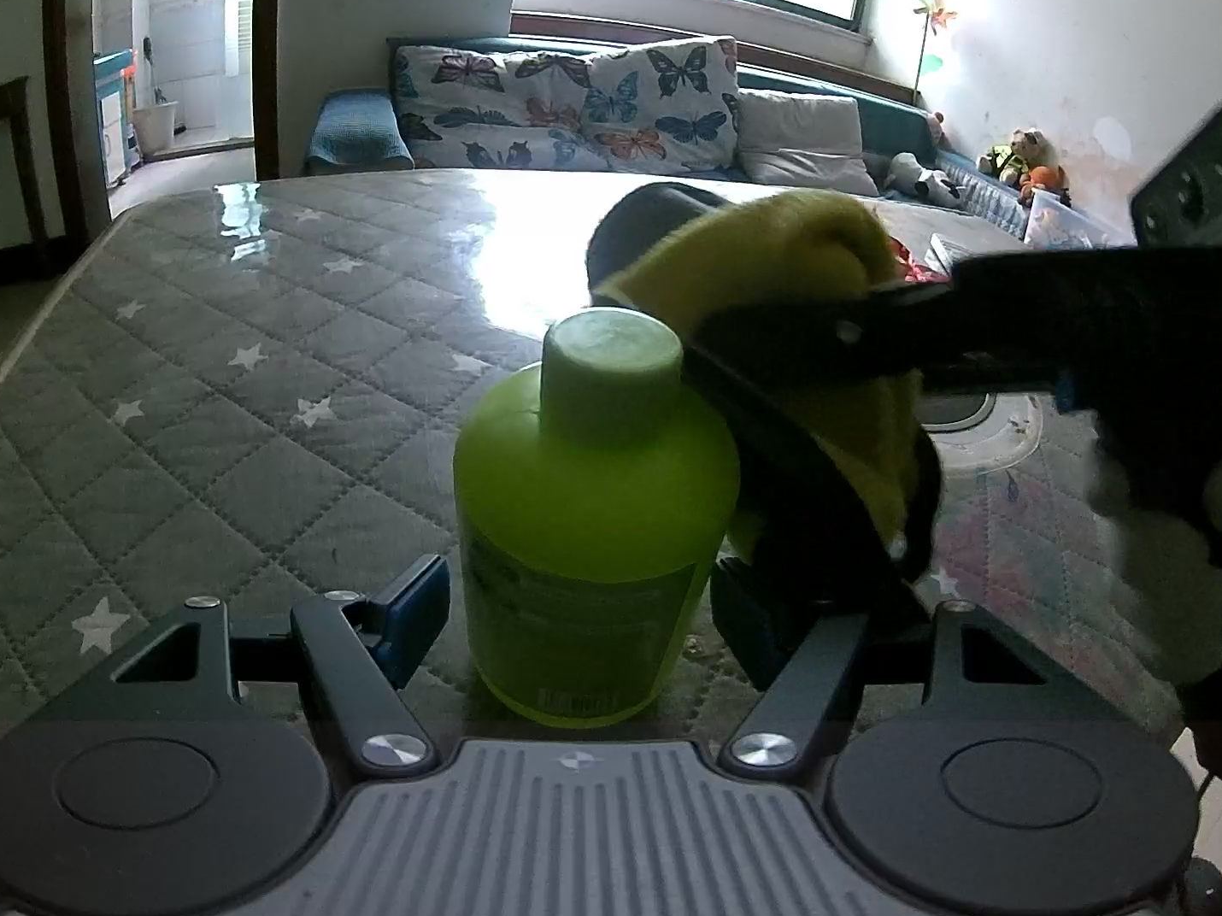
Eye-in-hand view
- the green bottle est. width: 6 centimetres
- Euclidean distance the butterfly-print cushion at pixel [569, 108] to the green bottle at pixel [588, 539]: 184 centimetres
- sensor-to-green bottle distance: 12 centimetres
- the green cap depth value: 11 centimetres
